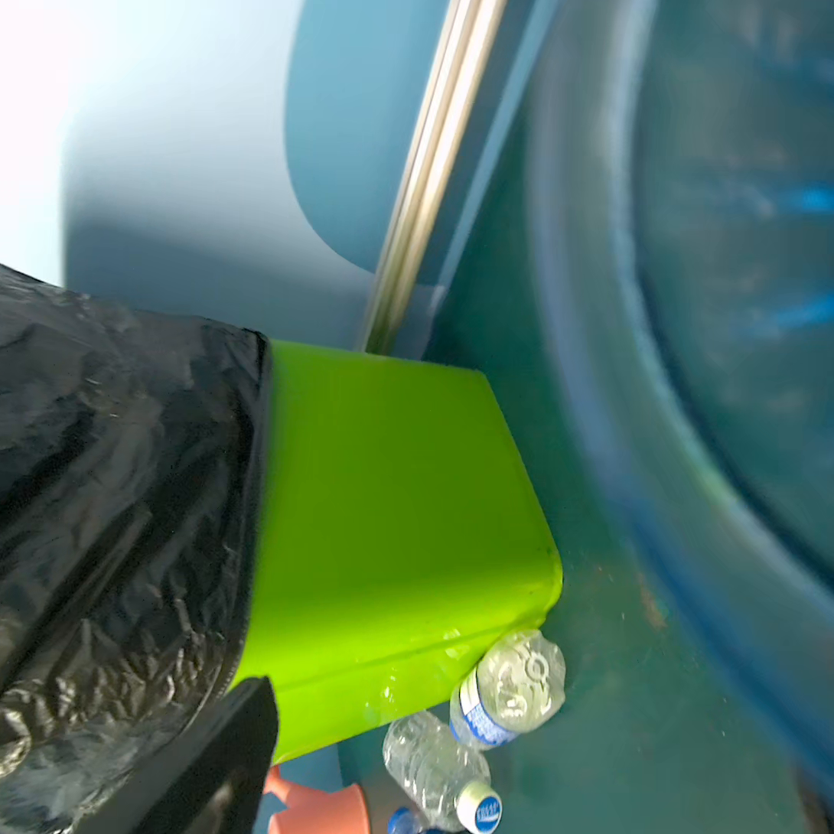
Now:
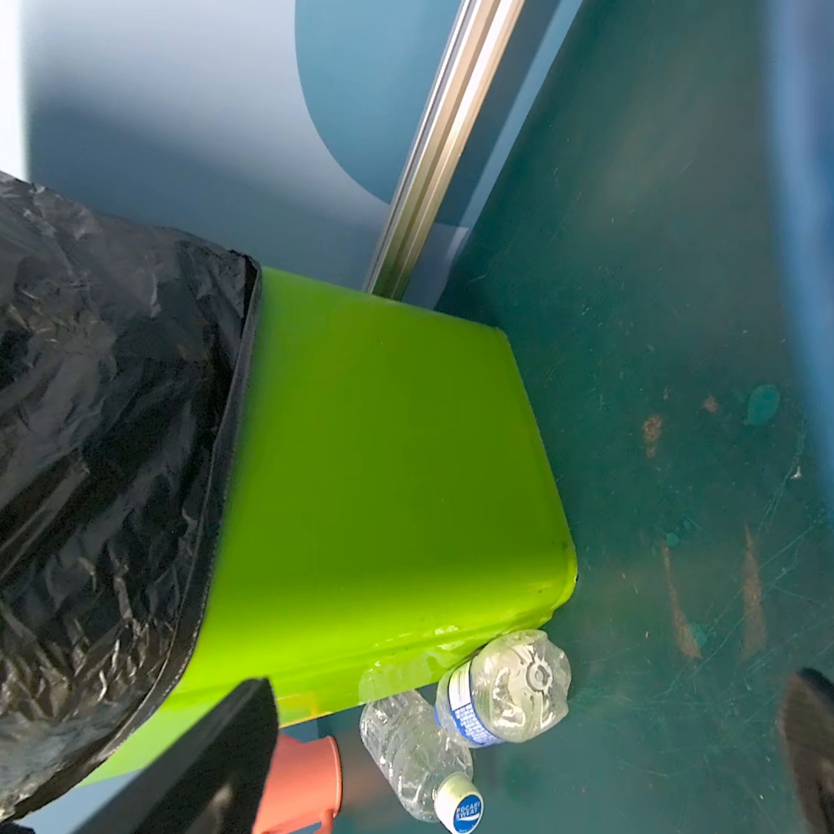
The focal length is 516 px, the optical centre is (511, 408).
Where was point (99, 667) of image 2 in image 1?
[167, 672]
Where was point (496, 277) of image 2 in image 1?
[472, 326]
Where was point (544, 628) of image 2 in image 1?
[539, 628]
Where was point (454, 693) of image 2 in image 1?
[464, 699]
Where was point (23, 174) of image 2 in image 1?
[64, 283]
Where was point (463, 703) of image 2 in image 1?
[473, 705]
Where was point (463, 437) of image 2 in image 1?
[453, 466]
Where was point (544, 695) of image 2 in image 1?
[542, 684]
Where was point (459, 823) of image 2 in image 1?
[481, 824]
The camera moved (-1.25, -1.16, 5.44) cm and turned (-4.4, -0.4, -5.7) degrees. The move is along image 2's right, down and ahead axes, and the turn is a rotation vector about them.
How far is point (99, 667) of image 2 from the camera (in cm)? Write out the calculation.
Same point in image 1: (167, 672)
Lens distortion: small, but non-square pixels can throw off triangulation
Estimated depth ≈ 19.6 cm
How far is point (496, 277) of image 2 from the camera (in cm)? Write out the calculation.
Same point in image 1: (472, 326)
Lens distortion: small
With the camera's turn undone = (472, 326) rotated by (4.4, 0.4, 5.7) degrees = (485, 282)
Parallax in x = 485 - 496 = -11 px
Pixels from centre = 485 - 511 = -26 px
Depth = (focal length × move right - pixels from centre × move ahead) / parallax = (516 × (-1.25) - (-26) × 5.44) / (-11) = (-645 - (-141.44)) / (-11) = -503.56 / (-11) = 45.8 cm
